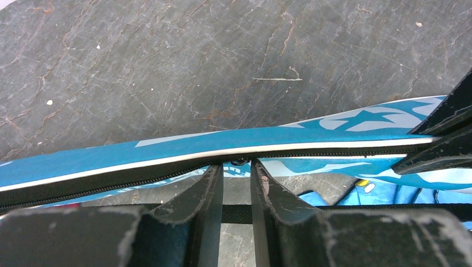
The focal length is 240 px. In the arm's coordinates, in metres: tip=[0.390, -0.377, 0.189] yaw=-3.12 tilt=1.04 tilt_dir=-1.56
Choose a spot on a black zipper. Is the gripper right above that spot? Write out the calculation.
Black zipper: pixel (246, 157)
Going straight down, the gripper lands at: (236, 164)
Offset right in the picture ≈ 0.006 m
Offset up in the picture ≈ 0.004 m
Picture right, in the arm's axes = (cos(yaw), sin(yaw)) = (cos(-3.12), sin(-3.12)) = (-1.000, -0.022)
Picture up, in the arm's axes = (-sin(yaw), cos(yaw)) = (0.022, -1.000)
Move = offset right * picture right + offset up * picture up = 0.006 * (-1.000, -0.022) + 0.004 * (0.022, -1.000) = (-0.006, -0.004) m
Target = tip + move = (0.390, -0.377) + (-0.006, -0.004) = (0.384, -0.381) m
Distance to move = sqrt((-0.006)^2 + (-0.004)^2) = 0.007 m
Lined up (within 0.02 m)? 0.007 < 0.02, so yes
